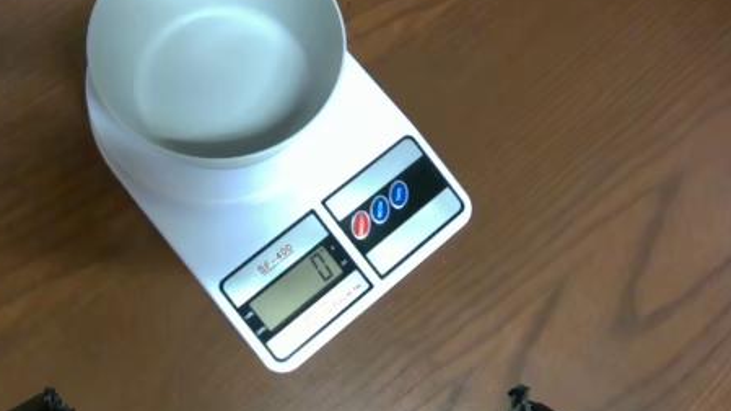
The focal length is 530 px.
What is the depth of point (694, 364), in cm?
31.4
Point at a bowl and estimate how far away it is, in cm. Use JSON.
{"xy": [212, 70], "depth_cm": 28.7}
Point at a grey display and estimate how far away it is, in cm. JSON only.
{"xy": [298, 291], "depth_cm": 29.1}
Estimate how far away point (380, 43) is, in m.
0.343
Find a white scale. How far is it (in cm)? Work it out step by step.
Pixel: (386, 137)
Endpoints: (170, 242), (375, 81)
Size in pixels = √((375 − 170)² + (242 − 81)²) = 261 px
Physical size ≈ 15.2 cm
Depth = focal length × physical size / size in pixels = 530 × 15.2 / 261 = 30.9 cm
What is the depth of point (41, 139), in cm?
31.6
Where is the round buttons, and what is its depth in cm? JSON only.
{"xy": [380, 207], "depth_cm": 30.3}
